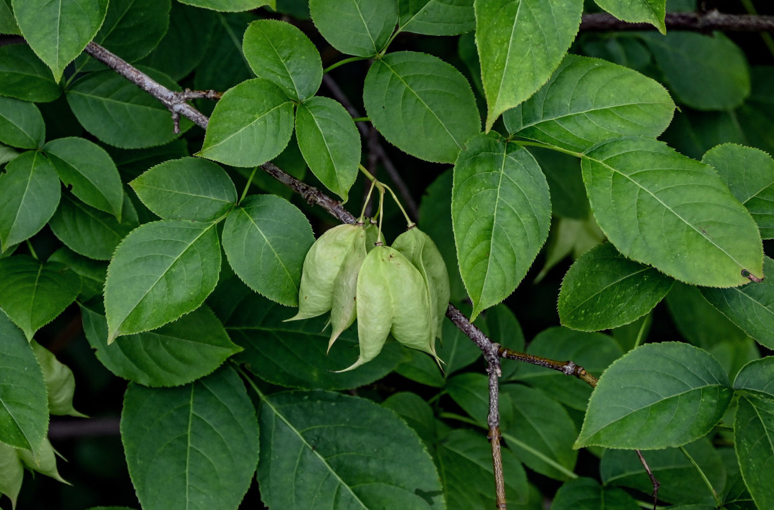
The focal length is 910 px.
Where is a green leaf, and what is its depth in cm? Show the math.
Position in the image: (341, 456)
Opposite edges: (261, 435), (439, 480)
Span in pixels = sqrt((439 - 261)^2 + (480 - 435)^2) = 184 px
Physical span: about 7.1 cm
Distance from the camera = focal length * physical span / span in pixels = 910 * 7.1 / 184 = 35.1 cm
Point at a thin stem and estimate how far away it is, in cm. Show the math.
Position in the image: (544, 146)
Opposite edges: (508, 140), (582, 154)
Span in pixels = sqrt((582 - 508)^2 + (154 - 140)^2) = 75 px
Physical span: about 2.6 cm
Distance from the camera = focal length * physical span / span in pixels = 910 * 2.6 / 75 = 31.5 cm
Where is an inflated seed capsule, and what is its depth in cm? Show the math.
Position in the image: (391, 305)
Opposite edges: (388, 247), (395, 338)
Span in pixels = sqrt((395 - 388)^2 + (338 - 247)^2) = 91 px
Physical span: about 2.9 cm
Distance from the camera = focal length * physical span / span in pixels = 910 * 2.9 / 91 = 29.0 cm
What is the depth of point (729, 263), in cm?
28.5
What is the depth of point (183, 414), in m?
0.351
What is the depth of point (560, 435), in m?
0.409
